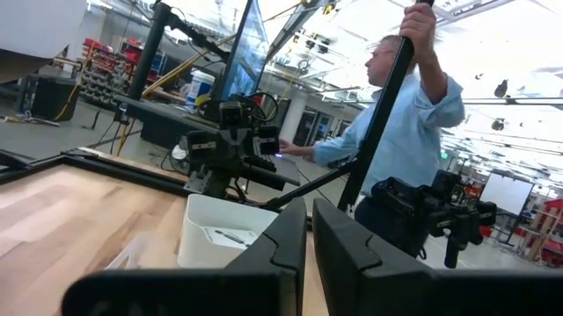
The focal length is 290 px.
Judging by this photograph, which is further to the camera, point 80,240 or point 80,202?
point 80,202

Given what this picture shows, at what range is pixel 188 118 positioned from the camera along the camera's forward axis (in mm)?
1076

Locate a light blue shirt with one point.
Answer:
(400, 124)

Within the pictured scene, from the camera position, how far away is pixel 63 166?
0.537 metres

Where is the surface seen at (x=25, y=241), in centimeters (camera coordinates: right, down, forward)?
(-28.9, 9.1, 31.5)

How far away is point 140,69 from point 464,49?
13.589ft

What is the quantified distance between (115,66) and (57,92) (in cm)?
89.3

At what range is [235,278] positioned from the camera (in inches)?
1.35

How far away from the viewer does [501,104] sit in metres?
4.072

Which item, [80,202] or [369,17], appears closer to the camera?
[80,202]

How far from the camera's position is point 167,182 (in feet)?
2.071

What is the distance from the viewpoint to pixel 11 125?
107.15 inches

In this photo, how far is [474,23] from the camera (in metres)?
3.320

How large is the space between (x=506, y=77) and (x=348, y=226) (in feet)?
16.378

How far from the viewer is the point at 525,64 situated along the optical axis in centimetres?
362.3

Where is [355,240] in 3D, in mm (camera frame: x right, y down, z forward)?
(18, 20, 71)

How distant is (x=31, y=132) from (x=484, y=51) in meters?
5.219
